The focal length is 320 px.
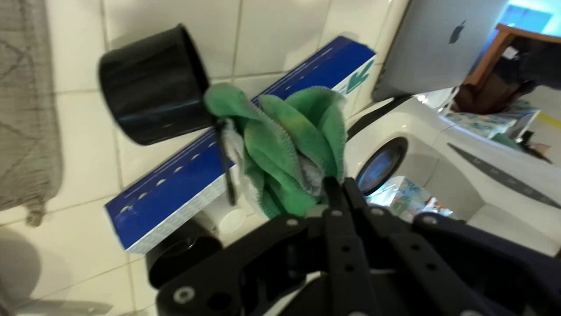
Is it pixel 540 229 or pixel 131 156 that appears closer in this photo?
pixel 131 156

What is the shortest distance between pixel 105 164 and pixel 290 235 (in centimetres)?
25.6

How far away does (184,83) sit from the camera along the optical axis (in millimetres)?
221

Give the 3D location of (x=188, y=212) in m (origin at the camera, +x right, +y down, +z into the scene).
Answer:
(-0.094, 0.052, 0.321)

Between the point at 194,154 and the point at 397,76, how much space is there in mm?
359

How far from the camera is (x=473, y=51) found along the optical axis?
25.25 inches

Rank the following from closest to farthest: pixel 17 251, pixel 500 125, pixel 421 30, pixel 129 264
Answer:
1. pixel 17 251
2. pixel 129 264
3. pixel 421 30
4. pixel 500 125

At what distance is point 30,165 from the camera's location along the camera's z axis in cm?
25.6

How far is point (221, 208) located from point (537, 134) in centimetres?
401.6

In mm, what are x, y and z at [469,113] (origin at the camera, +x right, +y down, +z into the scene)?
(1627, -412, 2798)

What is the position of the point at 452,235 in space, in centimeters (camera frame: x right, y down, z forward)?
(5.8, 2.6, 11.0)

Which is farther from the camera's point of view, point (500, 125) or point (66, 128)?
point (500, 125)

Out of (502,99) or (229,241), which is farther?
(502,99)

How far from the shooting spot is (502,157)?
17.87 inches

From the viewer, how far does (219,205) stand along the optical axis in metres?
0.383

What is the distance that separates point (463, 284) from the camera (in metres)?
0.079

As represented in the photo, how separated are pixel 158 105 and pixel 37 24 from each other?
9.2 centimetres

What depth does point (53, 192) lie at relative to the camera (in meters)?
0.281

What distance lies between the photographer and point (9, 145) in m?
0.239

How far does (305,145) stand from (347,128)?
1.243ft

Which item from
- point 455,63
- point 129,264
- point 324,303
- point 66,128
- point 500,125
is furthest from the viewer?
point 500,125

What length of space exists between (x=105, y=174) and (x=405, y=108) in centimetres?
45.9

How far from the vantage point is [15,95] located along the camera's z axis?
225 mm
